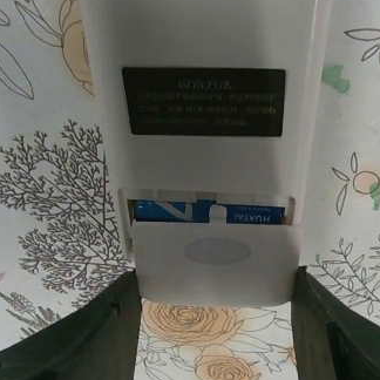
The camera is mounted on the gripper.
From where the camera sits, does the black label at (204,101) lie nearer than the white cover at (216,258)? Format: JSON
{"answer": true}
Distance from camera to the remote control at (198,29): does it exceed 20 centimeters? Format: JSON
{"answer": false}
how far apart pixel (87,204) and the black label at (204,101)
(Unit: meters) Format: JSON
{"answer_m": 0.065}
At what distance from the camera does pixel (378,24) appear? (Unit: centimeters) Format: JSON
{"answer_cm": 11.1}
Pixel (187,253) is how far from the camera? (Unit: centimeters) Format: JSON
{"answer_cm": 13.3}
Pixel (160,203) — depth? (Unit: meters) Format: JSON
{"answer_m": 0.127}
